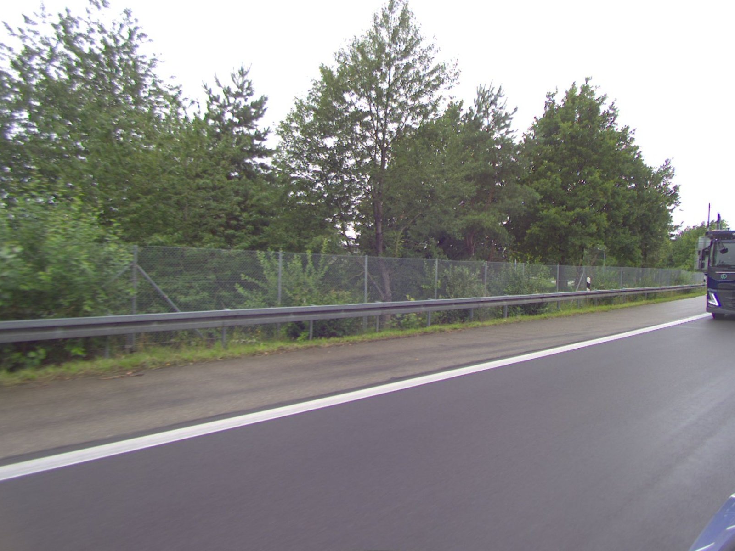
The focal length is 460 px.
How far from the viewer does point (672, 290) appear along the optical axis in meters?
29.6

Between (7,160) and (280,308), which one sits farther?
(7,160)

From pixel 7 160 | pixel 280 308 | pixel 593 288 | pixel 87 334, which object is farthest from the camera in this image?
pixel 593 288

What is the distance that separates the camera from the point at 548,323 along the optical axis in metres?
13.8

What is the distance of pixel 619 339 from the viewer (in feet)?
34.2

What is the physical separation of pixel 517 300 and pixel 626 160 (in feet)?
72.2

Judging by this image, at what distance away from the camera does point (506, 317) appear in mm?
14893

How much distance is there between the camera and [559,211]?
2675cm

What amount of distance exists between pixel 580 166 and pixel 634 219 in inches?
219

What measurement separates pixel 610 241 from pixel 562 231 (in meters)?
4.64

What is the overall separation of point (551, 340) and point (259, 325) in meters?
6.51

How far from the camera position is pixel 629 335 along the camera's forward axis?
36.4ft

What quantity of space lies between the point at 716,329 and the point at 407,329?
8200 millimetres

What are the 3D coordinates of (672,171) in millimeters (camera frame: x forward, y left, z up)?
(34982, -23856, 7860)

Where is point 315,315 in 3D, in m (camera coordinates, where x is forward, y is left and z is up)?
(9.90, 1.12, -0.84)

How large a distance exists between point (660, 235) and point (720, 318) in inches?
921

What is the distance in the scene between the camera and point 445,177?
54.8ft

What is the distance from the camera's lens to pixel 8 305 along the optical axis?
22.5 feet

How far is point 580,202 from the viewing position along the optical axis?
28173mm

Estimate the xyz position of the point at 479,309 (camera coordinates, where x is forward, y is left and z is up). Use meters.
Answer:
(14.85, -3.69, -1.07)

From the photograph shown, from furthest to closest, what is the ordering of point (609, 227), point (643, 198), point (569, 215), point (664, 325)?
point (643, 198) → point (609, 227) → point (569, 215) → point (664, 325)

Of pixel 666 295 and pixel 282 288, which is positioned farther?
pixel 666 295

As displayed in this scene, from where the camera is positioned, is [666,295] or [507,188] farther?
[666,295]
